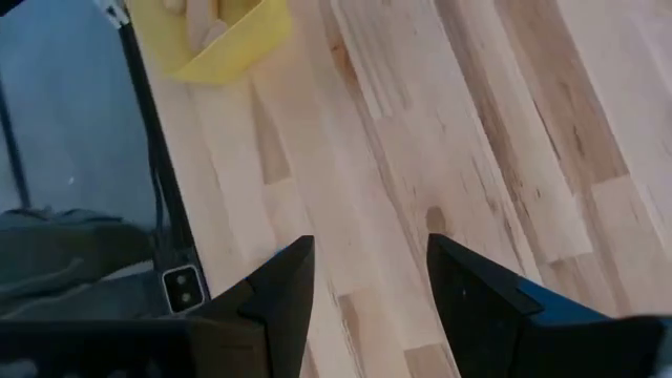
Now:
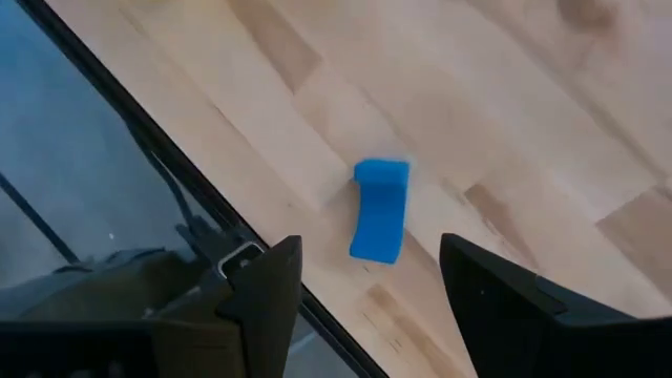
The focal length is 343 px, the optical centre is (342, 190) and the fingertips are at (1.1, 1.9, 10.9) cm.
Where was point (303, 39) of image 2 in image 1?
[285, 156]
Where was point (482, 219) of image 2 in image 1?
[342, 319]
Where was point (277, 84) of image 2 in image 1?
[257, 174]
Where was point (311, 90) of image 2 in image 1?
[276, 190]
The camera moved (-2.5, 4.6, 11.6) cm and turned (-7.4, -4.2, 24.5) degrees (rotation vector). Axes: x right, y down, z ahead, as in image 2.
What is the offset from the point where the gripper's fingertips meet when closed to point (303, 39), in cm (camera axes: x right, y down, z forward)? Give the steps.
Same point in image 1: (285, 156)
Lens distortion: small
Corrected for the turn = (285, 156) rotated by (7.4, 4.2, -24.5) degrees = (291, 134)
Disparity in y = 134 - 39 = 95 px
Pixels from centre = 134 - 190 = -56 px
Depth = (focal length * move down - pixels from centre * move ahead) / disparity = (343 * 4.6 - (-56) * 11.6) / 95 = (1577.8 - (-649.6)) / 95 = 2227.4 / 95 = 23.4 cm
Right of the camera = (x - centre x) * depth / focal length = (303 - 342) * 23.4 / 343 = -2.7 cm
Down from the camera = (y - centre y) * depth / focal length = (39 - 190) * 23.4 / 343 = -10.3 cm
From the fingertips = (right, down, depth) - fingertips = (-2.7, -10.3, 23.4) - (1.1, 1.9, 10.9) = (-3.8, -12.2, 12.5) cm
Is that point where the fingertips would close? no
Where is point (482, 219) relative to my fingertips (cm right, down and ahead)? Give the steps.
Same point in image 1: (342, 319)
Lens distortion: small
Corrected for the turn = (342, 319) rotated by (7.4, 4.2, -24.5) degrees = (409, 256)
Disparity in x = 409 - 482 = -73 px
Pixels from centre = 409 - 342 = 67 px
Depth = (focal length * move right - pixels from centre * move ahead) / disparity = (343 * (-2.5) - 67 * 11.6) / (-73) = (-857.5 - 777.2) / (-73) = -1634.7 / (-73) = 22.4 cm
Right of the camera = (x - centre x) * depth / focal length = (482 - 342) * 22.4 / 343 = 9.1 cm
Down from the camera = (y - centre y) * depth / focal length = (219 - 190) * 22.4 / 343 = 1.9 cm
From the fingertips = (right, down, depth) - fingertips = (9.1, 1.9, 22.4) - (1.1, 1.9, 10.9) = (8.0, 0.0, 11.5) cm
Is that point where the fingertips would close? no
